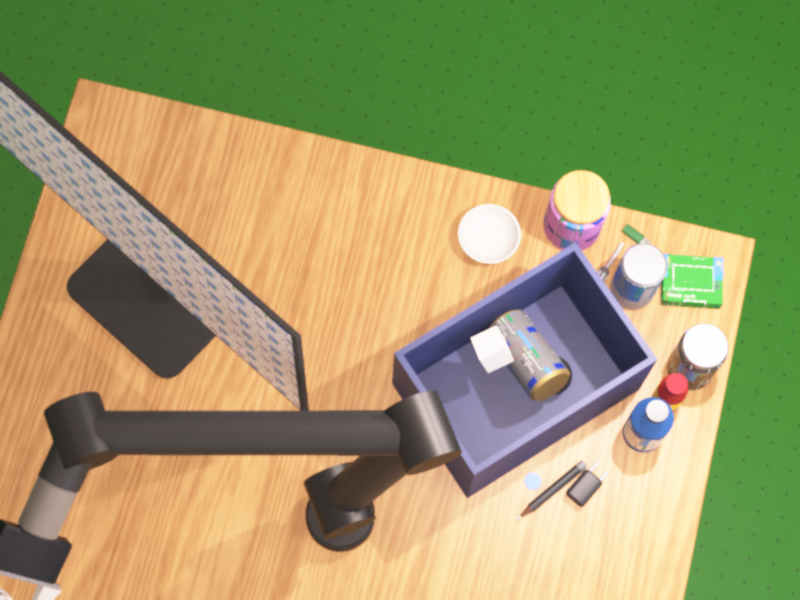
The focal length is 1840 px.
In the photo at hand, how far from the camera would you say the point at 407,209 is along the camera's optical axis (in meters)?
2.75

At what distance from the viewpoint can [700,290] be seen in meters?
2.70

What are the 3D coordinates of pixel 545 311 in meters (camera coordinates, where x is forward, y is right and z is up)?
(2.709, 0.214, -0.017)

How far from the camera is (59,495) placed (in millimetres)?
2317

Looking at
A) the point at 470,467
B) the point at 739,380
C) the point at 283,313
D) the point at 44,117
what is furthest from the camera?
the point at 739,380

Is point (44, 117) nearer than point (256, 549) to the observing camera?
Yes

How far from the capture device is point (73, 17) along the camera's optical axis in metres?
3.59

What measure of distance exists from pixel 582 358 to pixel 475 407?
0.17 metres

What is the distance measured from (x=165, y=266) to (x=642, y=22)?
1516 mm

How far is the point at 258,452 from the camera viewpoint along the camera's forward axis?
90.11 inches

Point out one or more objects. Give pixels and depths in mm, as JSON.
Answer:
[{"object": "block", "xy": [492, 349], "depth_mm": 2547}, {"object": "marker", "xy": [554, 488], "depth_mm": 2622}]

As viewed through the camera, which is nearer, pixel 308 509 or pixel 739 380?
pixel 308 509

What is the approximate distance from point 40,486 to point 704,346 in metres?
0.93

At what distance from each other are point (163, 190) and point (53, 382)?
1.087 feet

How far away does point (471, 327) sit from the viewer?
2611 mm

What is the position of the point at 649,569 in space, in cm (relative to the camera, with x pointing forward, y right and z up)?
(260.5, 35.3, -38.1)

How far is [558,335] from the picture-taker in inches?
106.26

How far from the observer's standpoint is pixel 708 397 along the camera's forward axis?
105.52 inches
